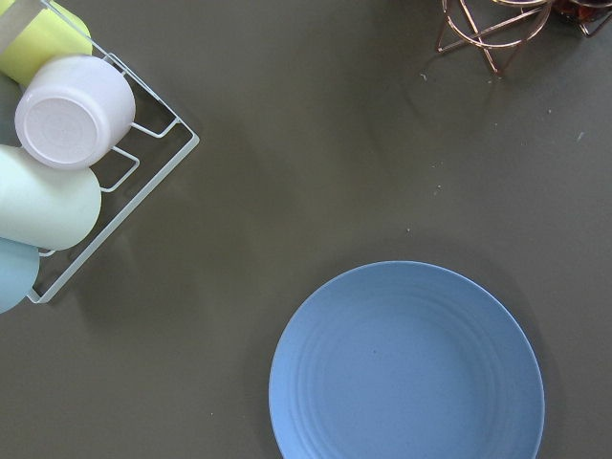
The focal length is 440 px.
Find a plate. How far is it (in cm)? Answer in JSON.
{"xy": [405, 367], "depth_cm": 39.6}
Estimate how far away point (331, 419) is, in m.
0.399
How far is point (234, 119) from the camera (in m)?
0.441
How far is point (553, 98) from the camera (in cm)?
40.6
